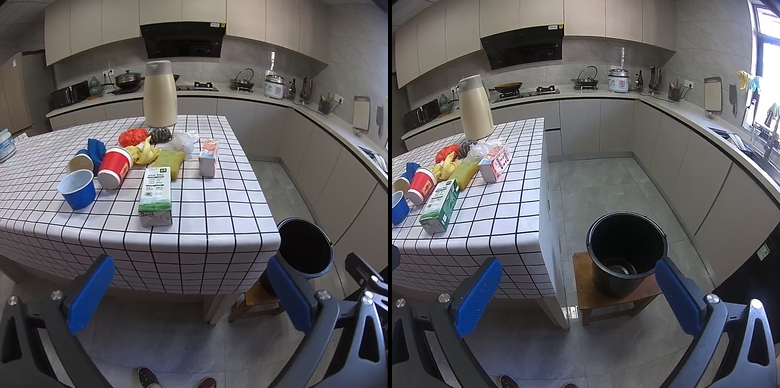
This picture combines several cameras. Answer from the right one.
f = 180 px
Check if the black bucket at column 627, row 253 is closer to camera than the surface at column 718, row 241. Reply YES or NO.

YES

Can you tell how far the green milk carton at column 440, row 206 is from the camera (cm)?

roughly 27cm

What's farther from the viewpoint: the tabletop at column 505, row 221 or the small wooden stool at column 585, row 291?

the small wooden stool

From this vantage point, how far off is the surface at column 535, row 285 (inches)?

roughly 14in

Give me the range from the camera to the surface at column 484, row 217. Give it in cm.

roughly 30cm

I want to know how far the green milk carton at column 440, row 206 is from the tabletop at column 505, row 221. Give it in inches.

roughly 6in

